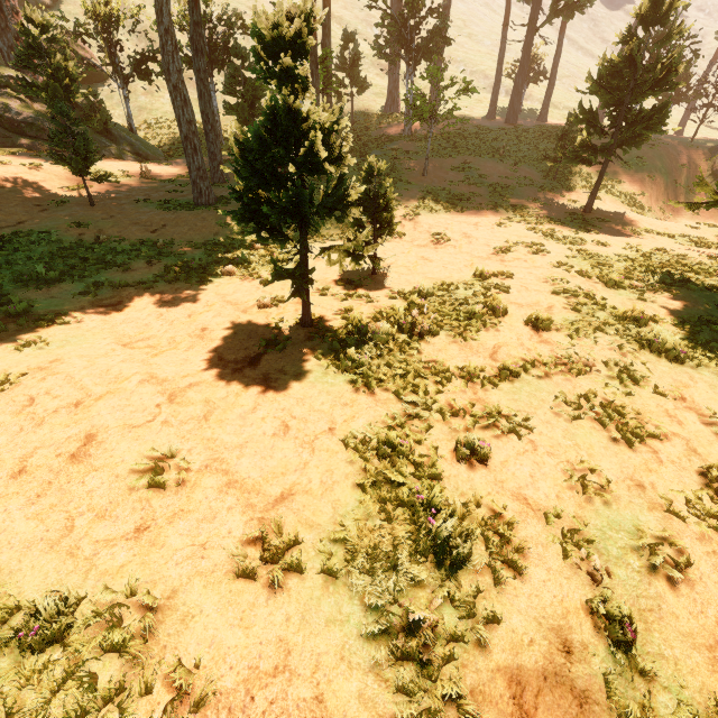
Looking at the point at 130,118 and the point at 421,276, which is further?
the point at 130,118

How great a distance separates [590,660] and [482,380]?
4571mm

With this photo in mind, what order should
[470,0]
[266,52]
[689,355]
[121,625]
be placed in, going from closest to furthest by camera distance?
[121,625] < [266,52] < [689,355] < [470,0]

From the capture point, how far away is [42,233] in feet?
42.4

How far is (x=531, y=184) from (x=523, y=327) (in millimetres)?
17679

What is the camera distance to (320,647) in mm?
3611

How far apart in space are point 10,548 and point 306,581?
3.29 meters

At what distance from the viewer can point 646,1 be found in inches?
583

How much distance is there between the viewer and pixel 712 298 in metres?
10.5

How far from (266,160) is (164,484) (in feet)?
18.0

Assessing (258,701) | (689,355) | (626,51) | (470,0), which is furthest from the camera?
(470,0)

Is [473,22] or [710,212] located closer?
[710,212]

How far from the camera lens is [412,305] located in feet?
32.8

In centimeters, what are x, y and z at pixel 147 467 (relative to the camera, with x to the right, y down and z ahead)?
(-300, 154, 509)

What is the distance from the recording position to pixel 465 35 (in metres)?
52.7

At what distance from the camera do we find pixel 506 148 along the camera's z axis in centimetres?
2498

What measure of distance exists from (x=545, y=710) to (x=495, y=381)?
5005 millimetres

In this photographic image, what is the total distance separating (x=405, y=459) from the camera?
5672mm

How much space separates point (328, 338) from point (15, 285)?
9585mm

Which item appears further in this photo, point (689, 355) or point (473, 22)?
point (473, 22)

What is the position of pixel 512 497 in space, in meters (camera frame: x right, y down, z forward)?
(2.26, 2.05, 5.30)

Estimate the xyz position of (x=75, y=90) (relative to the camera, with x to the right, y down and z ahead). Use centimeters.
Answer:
(-1462, -1387, 1853)

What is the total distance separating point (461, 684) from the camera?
344 cm
